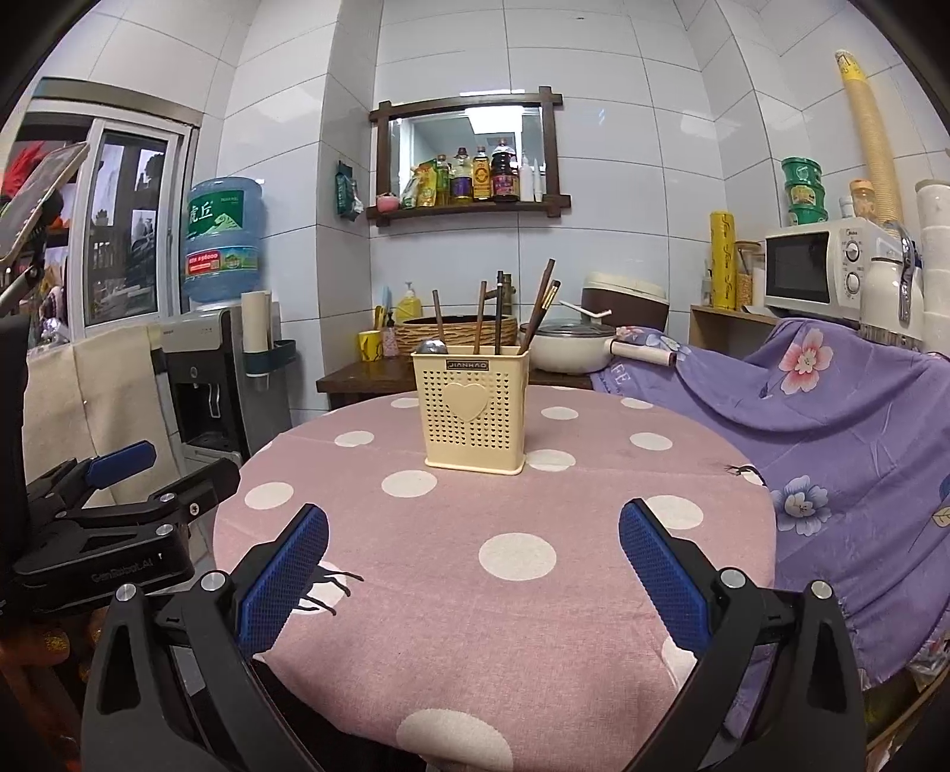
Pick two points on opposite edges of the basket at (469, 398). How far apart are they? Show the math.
Physical size ≈ 13.4 cm
Opposite edges: (419, 409), (523, 410)
Size in the image = √((523 − 419)² + (410 − 409)²) = 104 px
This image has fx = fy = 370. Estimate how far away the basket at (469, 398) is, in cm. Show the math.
Distance from the camera = focal length × physical size / size in the image = 370 × 13.4 / 104 = 47.7 cm
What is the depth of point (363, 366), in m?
1.201
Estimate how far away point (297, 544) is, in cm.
8.6
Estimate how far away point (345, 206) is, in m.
1.034
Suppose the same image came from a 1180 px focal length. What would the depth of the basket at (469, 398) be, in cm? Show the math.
Distance from the camera = focal length × physical size / size in the image = 1180 × 13.4 / 104 = 152.0 cm
